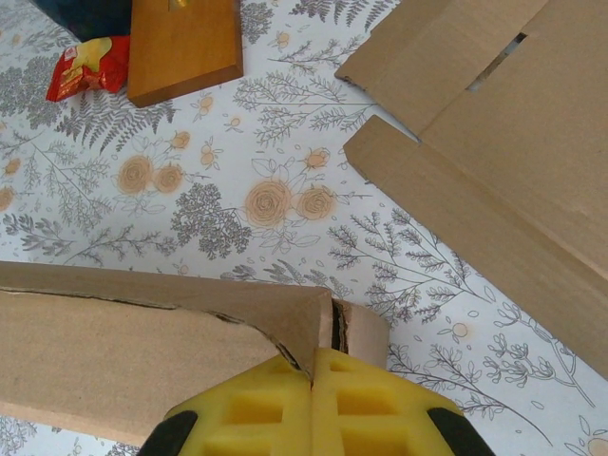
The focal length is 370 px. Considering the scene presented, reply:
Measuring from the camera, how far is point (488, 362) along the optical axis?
234 mm

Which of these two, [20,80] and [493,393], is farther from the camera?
[20,80]

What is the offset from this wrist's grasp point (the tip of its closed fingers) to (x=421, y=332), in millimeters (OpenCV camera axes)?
(76, 35, 157)

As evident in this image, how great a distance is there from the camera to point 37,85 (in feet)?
1.447

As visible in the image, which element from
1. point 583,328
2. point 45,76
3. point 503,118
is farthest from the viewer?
point 45,76

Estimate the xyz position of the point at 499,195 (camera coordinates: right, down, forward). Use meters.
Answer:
(0.131, -0.022, 0.252)

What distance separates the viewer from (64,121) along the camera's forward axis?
0.411 meters

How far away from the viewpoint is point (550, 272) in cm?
23.2

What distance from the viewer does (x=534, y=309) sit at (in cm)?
23.2

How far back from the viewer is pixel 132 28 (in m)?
0.391

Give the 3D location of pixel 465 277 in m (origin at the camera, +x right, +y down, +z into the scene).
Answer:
(0.108, 0.034, 0.251)

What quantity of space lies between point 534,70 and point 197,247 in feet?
0.962

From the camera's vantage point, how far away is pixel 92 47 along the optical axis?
1.260 ft

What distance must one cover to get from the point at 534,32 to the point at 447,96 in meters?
0.076

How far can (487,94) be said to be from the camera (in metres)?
0.269

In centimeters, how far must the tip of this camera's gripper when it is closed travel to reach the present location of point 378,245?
18.9

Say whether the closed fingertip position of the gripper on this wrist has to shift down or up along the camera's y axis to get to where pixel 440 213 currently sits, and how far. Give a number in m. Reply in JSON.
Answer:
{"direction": "up", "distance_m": 0.046}

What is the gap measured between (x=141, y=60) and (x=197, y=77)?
0.076 meters

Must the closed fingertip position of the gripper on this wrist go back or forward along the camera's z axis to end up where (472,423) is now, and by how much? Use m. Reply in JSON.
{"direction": "forward", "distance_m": 0.135}

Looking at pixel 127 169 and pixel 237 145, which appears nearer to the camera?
pixel 237 145

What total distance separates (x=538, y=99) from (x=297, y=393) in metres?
0.278

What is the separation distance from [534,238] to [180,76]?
1.076 feet

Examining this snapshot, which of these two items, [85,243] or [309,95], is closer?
[309,95]

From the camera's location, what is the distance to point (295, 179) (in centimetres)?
30.8

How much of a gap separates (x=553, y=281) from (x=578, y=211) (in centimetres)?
4.8

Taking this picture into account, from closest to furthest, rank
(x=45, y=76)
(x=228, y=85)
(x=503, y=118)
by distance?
(x=503, y=118) < (x=228, y=85) < (x=45, y=76)

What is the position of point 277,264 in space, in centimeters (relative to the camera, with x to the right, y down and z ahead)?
(-2.3, 2.9, 29.3)
